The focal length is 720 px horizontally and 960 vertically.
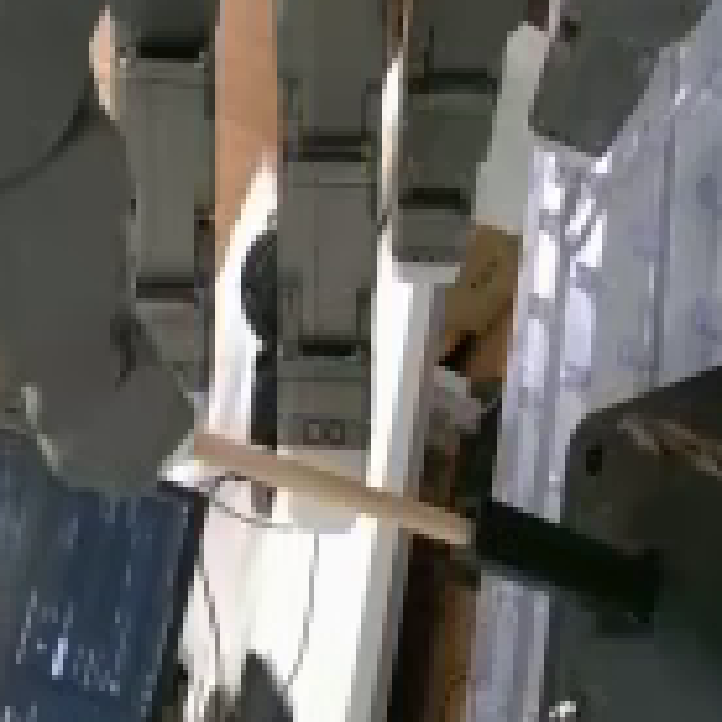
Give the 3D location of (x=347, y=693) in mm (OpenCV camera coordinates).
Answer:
(-10, 181, 518)

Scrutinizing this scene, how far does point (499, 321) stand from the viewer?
209.6cm

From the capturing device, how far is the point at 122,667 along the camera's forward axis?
2.633 feet

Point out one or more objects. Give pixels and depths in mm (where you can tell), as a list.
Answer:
- monitor [7, 677]: 781 mm
- pale wooden chopstick [395, 504]

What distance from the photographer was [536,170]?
0.283 meters

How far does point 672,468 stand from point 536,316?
0.323ft

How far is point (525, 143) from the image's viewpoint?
689 millimetres

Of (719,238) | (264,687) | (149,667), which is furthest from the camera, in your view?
(149,667)

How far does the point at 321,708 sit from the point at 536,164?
393 mm

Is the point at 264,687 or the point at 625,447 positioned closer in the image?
the point at 625,447

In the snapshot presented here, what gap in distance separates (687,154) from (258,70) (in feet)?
9.352

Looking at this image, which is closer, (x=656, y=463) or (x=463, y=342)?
(x=656, y=463)

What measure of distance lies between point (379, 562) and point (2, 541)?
505 millimetres

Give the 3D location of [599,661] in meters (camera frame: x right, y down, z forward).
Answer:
(0.056, 0.054, 0.177)

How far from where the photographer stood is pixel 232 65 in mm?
2859

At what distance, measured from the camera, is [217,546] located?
3.857 ft

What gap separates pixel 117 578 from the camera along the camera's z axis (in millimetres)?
813

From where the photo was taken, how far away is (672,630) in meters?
0.157
